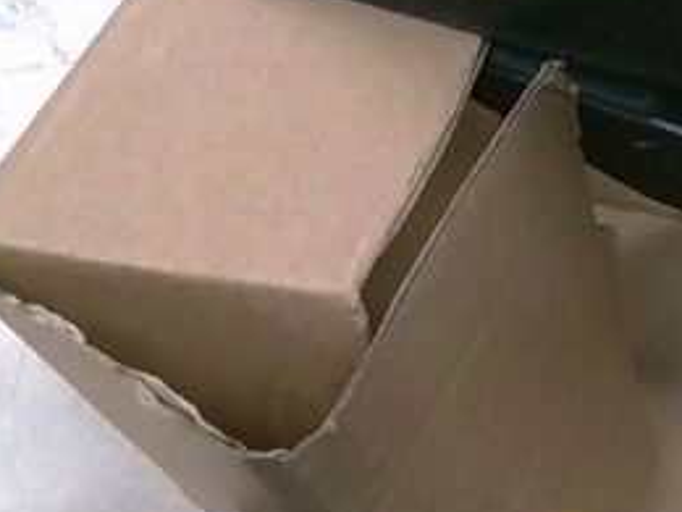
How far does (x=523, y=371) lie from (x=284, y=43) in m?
0.052

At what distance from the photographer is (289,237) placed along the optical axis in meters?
0.114

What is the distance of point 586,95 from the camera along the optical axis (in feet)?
0.402

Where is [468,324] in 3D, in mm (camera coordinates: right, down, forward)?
(15, 8, 123)

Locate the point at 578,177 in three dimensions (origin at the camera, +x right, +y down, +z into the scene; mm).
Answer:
(32, -10, 135)

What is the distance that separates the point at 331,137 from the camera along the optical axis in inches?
4.80

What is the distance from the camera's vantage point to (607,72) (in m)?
0.118

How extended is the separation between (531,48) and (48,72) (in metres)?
0.174

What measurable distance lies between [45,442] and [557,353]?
4.60 inches

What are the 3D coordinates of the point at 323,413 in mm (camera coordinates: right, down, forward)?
(-2, 19, 120)

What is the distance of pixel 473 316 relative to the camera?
12.3 centimetres

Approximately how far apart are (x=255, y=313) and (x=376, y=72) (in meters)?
0.034

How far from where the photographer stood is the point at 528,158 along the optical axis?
0.123 meters

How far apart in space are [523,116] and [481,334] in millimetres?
27

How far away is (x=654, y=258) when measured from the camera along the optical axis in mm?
235

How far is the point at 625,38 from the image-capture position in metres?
0.107

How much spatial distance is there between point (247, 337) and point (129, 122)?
0.107ft

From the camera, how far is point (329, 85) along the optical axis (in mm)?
128
